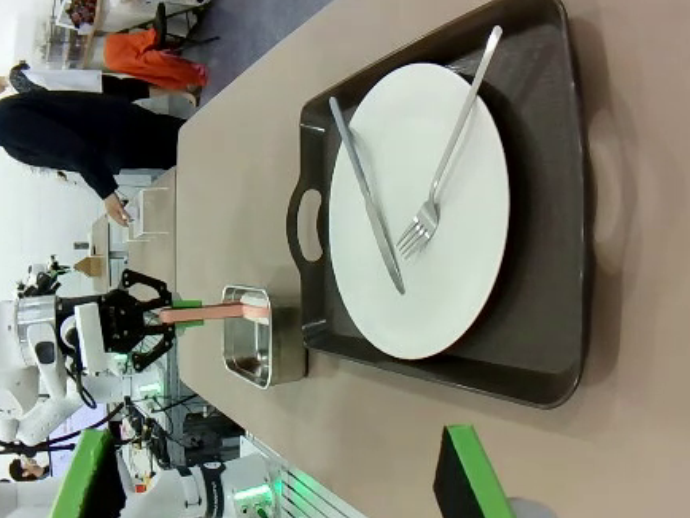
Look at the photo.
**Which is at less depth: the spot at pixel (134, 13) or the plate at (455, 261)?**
The plate at (455, 261).

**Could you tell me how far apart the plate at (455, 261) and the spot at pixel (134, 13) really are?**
~4.47 meters.

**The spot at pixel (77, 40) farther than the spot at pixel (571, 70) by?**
~4.00 meters.

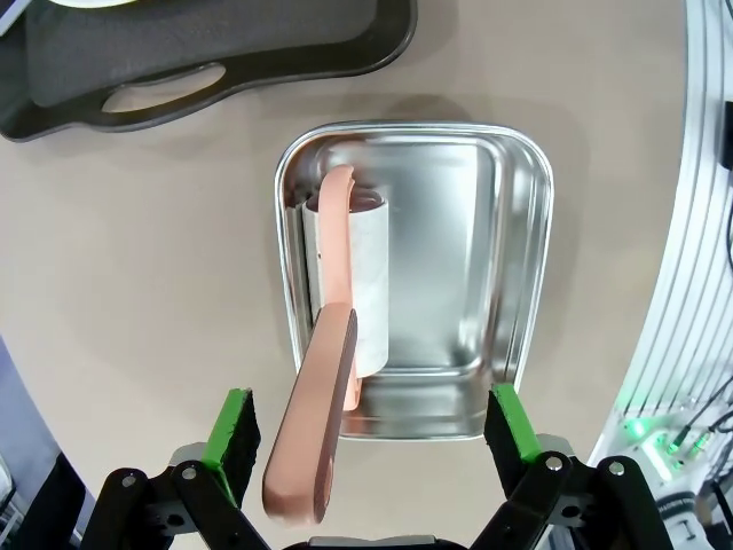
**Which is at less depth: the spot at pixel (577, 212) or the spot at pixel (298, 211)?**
The spot at pixel (298, 211).

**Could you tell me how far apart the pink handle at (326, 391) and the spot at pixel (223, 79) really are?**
~0.16 meters.

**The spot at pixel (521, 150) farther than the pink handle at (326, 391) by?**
~0.04 meters.

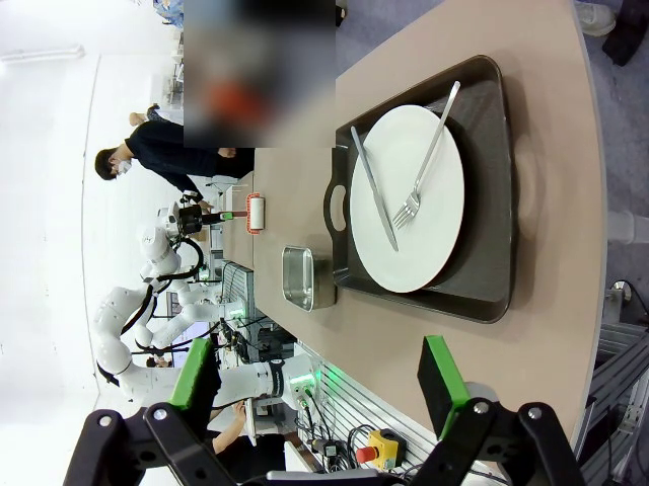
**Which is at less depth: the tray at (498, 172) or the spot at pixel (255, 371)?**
The tray at (498, 172).

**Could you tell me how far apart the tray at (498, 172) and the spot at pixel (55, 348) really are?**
~4.97 meters.

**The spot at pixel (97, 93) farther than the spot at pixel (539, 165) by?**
~3.43 meters.

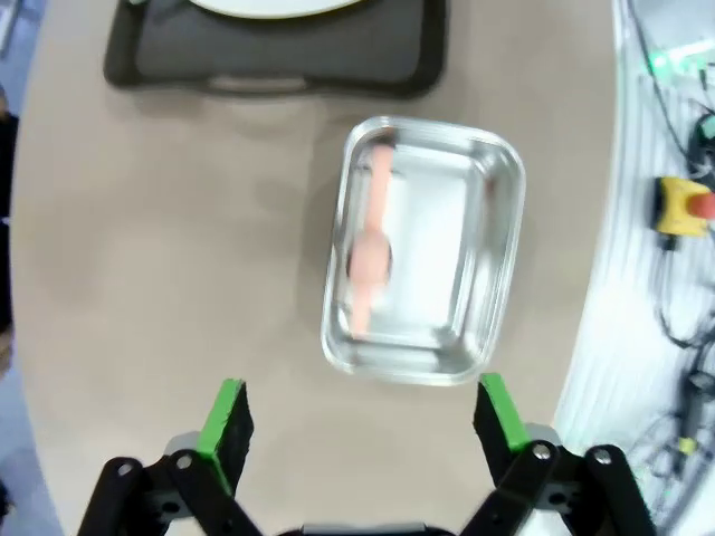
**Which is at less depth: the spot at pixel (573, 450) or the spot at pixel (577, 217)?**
The spot at pixel (577, 217).

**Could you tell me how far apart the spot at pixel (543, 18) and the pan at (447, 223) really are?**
~0.22 meters.

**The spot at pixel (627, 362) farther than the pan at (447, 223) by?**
~0.19 meters.

